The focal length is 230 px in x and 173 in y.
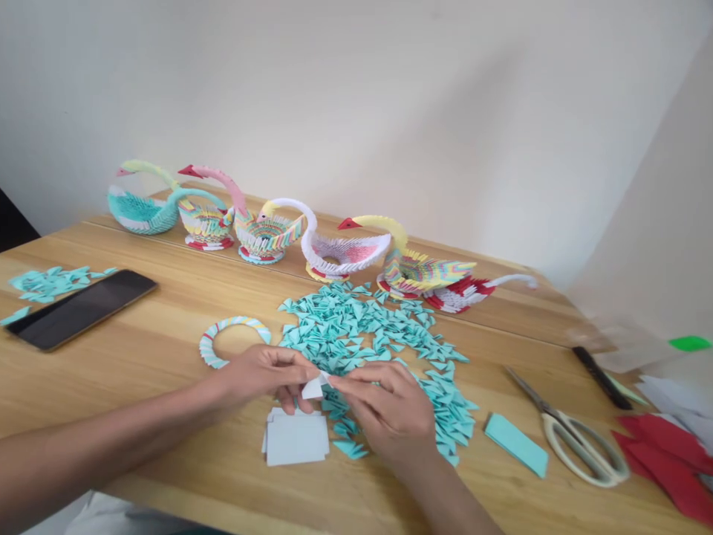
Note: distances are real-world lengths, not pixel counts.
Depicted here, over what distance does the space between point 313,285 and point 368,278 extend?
0.441ft

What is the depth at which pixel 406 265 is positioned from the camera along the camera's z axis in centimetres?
55.0

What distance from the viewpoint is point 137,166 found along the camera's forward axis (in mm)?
332

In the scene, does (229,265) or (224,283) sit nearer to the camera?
(224,283)

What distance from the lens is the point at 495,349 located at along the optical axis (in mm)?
507

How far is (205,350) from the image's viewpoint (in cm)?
27.4

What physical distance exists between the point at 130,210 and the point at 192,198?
131 mm

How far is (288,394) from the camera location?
23.6cm

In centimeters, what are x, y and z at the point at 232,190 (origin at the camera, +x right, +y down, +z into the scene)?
(-21.1, -17.7, 36.1)

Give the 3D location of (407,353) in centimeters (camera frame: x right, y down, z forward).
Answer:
(7.7, 18.5, 41.6)

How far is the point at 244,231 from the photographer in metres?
0.399

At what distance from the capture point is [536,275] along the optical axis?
2.983 feet

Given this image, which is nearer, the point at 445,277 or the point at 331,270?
the point at 331,270

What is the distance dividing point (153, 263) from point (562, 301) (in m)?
0.981

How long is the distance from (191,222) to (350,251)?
1.075 ft

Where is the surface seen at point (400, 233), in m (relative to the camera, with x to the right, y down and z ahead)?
(0.070, -0.077, 0.433)

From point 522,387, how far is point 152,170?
785mm

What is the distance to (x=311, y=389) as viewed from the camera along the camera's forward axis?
0.773 feet

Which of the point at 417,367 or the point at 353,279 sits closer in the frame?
the point at 417,367

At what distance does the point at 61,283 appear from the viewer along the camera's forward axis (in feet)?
0.837

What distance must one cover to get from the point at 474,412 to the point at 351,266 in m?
0.322
